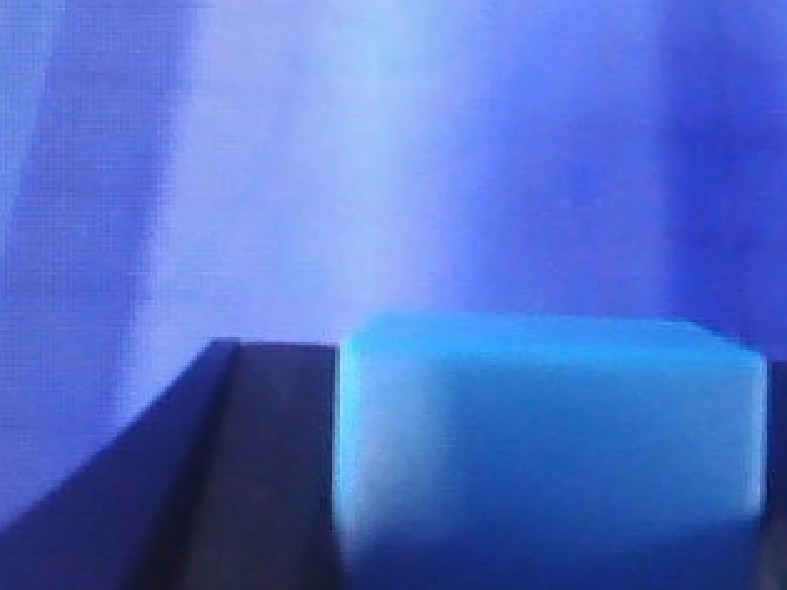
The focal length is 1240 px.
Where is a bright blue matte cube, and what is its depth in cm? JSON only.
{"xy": [550, 476], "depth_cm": 9.2}
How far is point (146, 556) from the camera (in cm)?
7.8
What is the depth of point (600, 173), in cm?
34.8
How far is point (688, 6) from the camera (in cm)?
38.3
